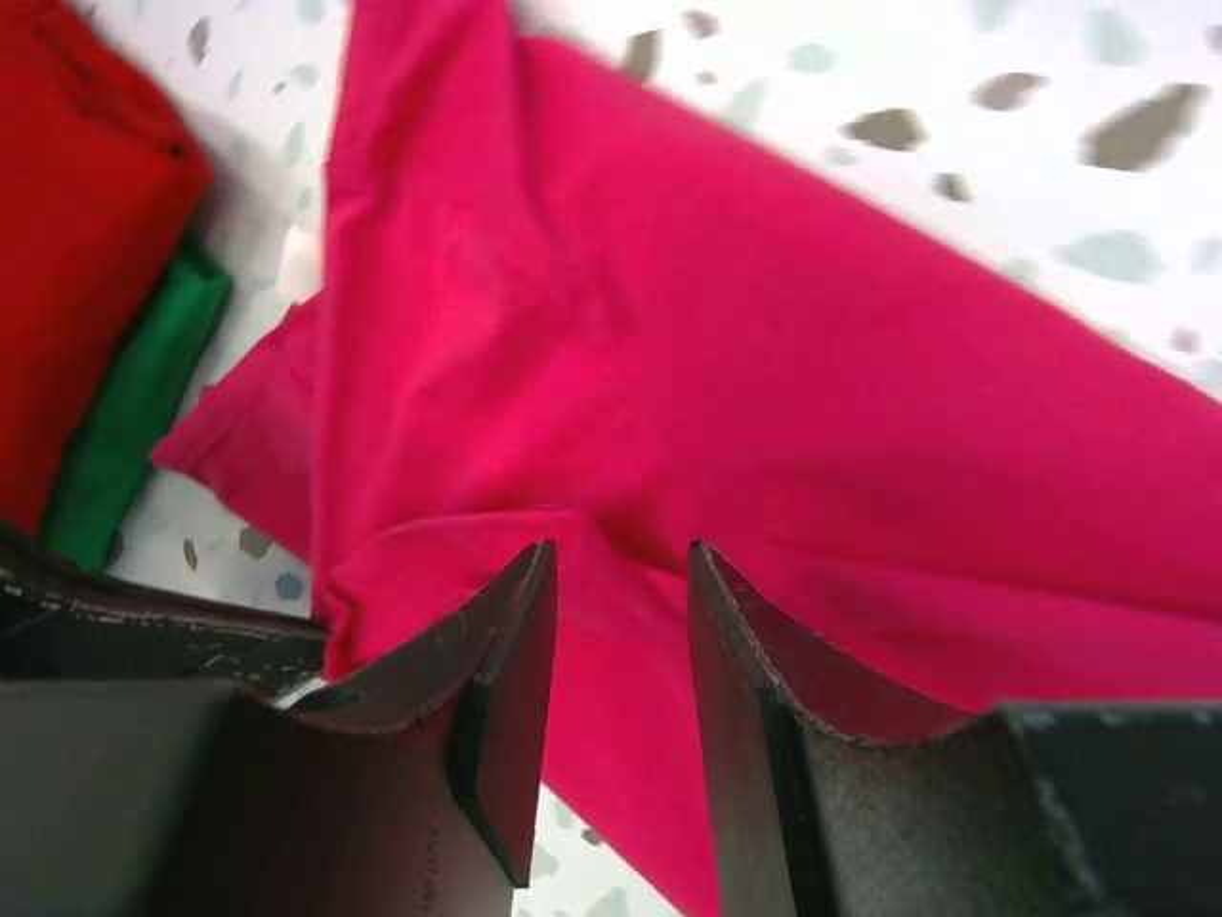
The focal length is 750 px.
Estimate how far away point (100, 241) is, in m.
0.266
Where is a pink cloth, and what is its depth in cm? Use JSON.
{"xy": [613, 335], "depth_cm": 22.2}
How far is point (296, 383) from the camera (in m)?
0.273
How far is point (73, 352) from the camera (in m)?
0.281
